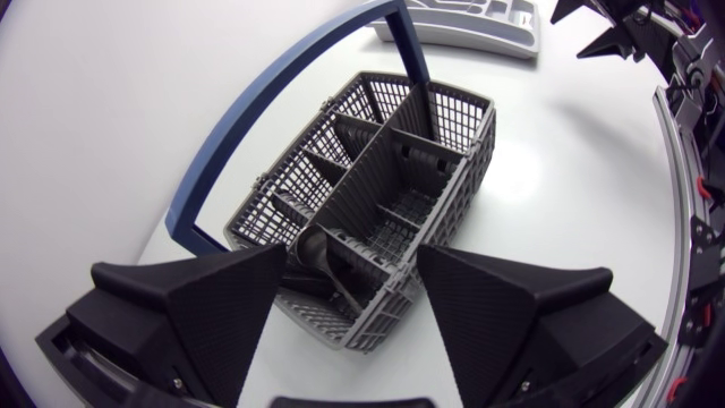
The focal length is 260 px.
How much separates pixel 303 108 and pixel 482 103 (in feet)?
1.152

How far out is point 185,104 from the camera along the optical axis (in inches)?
18.21

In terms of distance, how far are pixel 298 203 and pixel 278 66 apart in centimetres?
13.2

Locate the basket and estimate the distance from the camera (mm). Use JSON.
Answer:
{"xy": [374, 204], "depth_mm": 236}

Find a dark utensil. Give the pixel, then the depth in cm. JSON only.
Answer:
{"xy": [321, 255], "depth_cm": 18.4}

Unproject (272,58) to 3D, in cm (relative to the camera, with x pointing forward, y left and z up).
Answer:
(60.6, 21.3, 33.9)

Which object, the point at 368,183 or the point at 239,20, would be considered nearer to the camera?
the point at 368,183

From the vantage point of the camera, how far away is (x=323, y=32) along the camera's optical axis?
0.120 meters

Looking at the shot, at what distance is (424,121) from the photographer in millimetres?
256

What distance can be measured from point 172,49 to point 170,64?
0.033 metres

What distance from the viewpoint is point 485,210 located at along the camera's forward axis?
254mm

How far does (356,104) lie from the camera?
27.3 centimetres

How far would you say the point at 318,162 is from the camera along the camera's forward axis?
239mm

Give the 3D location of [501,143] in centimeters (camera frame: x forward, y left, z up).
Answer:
(28.7, -19.2, 5.4)

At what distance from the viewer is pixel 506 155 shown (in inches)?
10.85

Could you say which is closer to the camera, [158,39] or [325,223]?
[325,223]

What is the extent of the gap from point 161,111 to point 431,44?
58.0cm

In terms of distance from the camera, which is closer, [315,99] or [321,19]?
[315,99]

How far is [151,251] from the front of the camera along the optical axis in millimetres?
427
